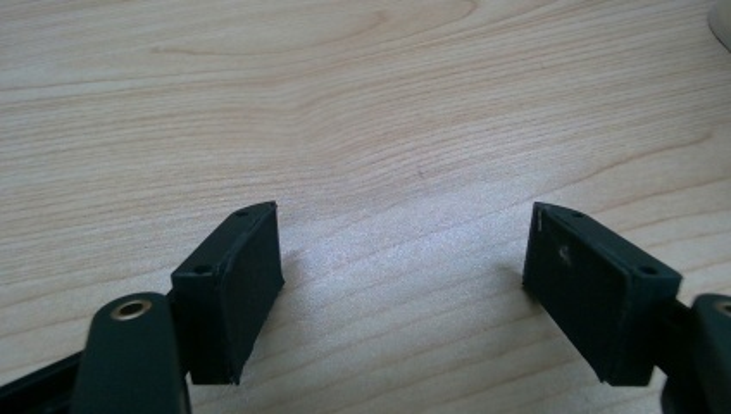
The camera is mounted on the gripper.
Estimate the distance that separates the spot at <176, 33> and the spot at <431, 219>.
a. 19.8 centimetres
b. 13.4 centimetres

b

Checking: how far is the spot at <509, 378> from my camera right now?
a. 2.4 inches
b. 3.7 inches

b

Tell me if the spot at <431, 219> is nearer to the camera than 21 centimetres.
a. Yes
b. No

a

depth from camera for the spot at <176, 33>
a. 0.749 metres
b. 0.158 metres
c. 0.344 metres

b

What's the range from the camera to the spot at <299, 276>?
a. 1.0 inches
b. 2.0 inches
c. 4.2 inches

c

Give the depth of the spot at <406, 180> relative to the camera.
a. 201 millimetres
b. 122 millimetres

b

